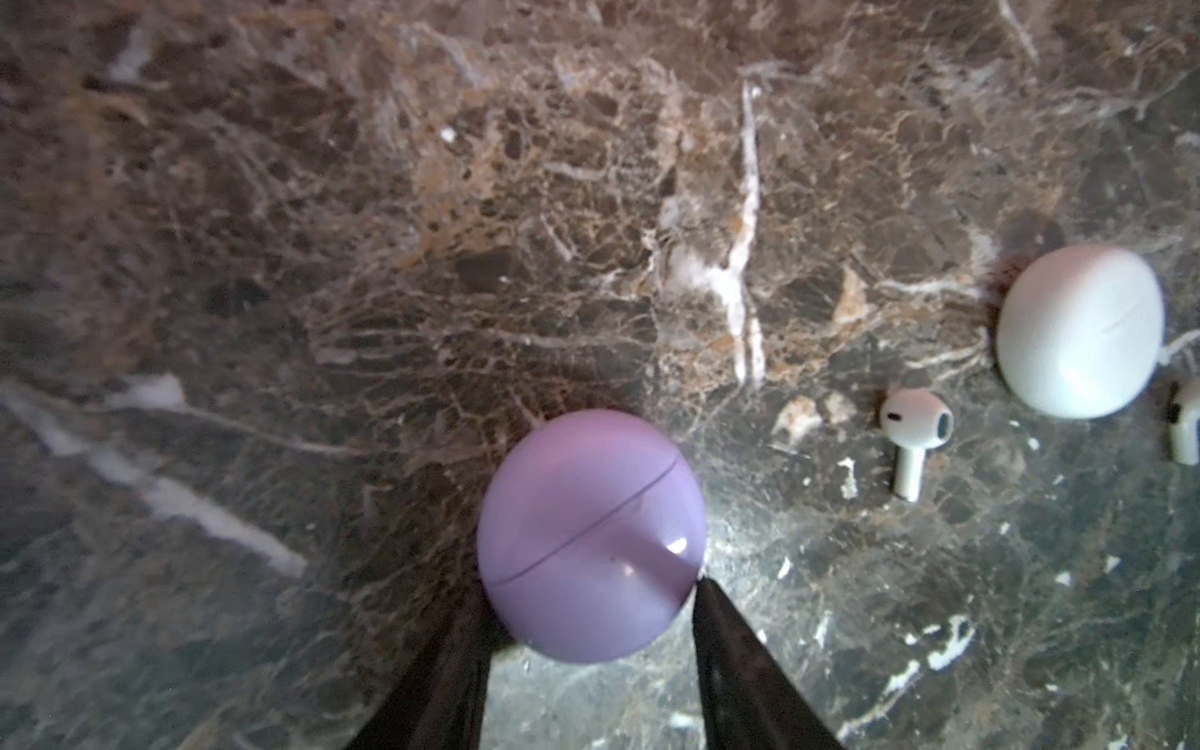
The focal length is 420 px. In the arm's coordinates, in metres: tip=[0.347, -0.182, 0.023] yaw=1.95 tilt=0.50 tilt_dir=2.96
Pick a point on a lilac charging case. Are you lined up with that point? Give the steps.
Lilac charging case: at (594, 540)
Spot straight below the gripper: (583, 605)
Error right in the image ≈ -0.003 m
Error up in the image ≈ 0.020 m
Image right, in the arm's axes = (cos(yaw), sin(yaw)) = (cos(1.95), sin(1.95)) = (-0.370, 0.929)
Image up, in the arm's axes = (-sin(yaw), cos(yaw)) = (-0.929, -0.370)
Move = error right × image right + error up × image up = -0.003 × (-0.370, 0.929) + 0.020 × (-0.929, -0.370) = (-0.017, -0.010) m
Goal = tip + move = (0.347, -0.182) + (-0.017, -0.010) = (0.330, -0.192) m
Distance to move = √((-0.017)² + (-0.010)²) = 0.01972 m
Lined up (within 0.02 m)? 0.01972 < 0.02, so yes
